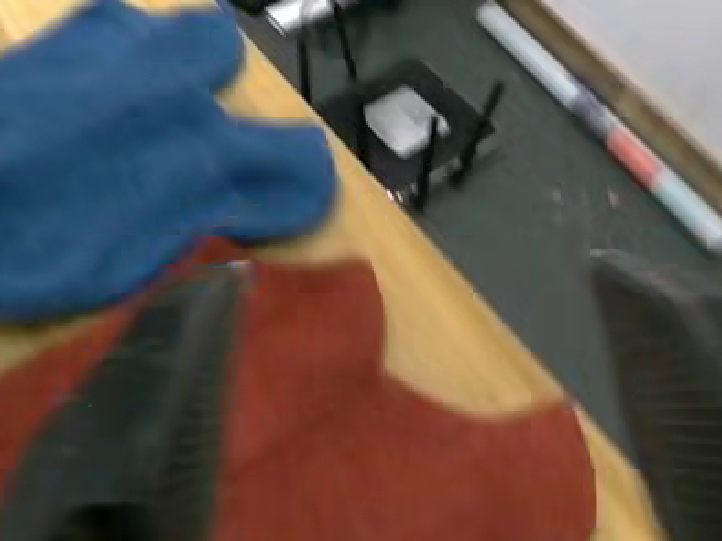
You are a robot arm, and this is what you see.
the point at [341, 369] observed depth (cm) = 25.3
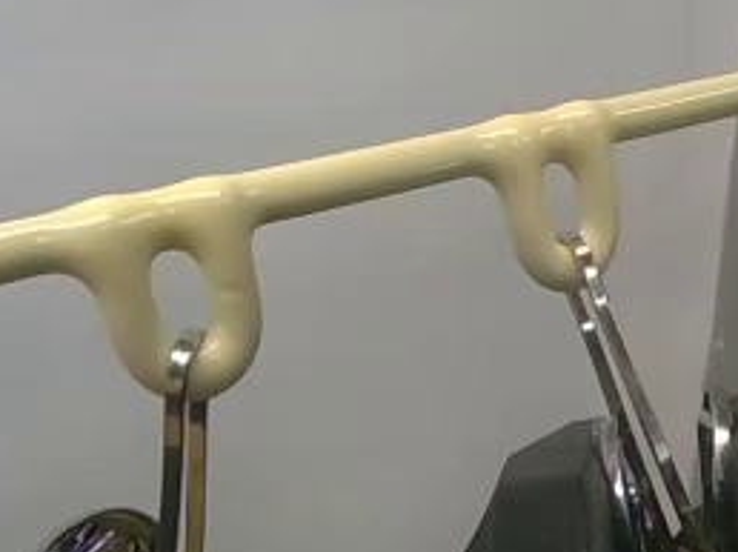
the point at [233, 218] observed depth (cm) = 9.8
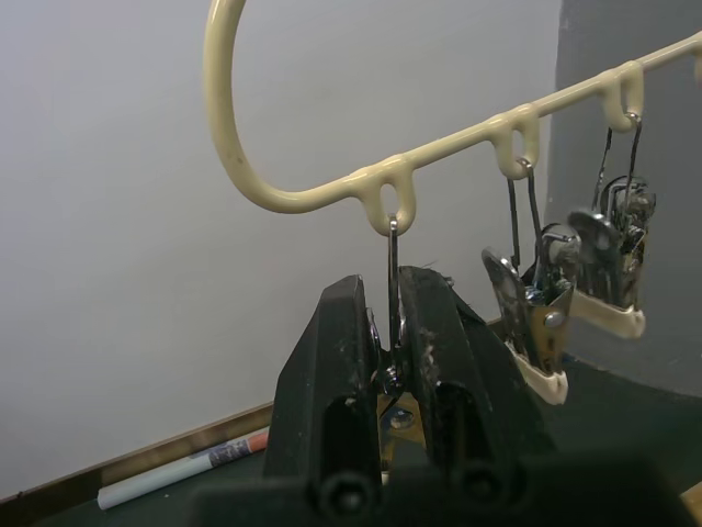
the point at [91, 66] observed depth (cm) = 61.4
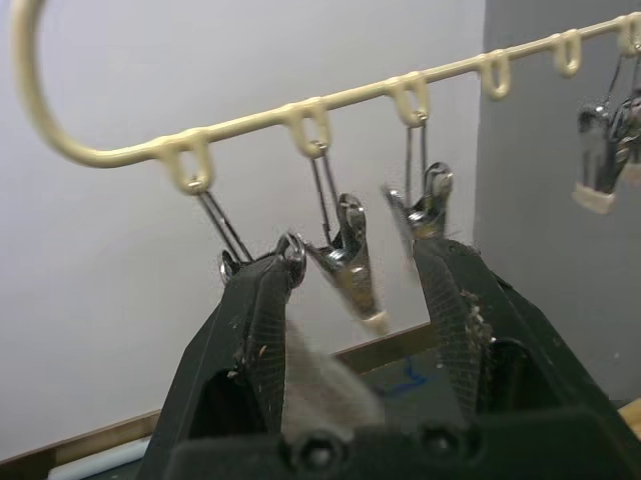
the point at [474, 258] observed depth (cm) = 8.7
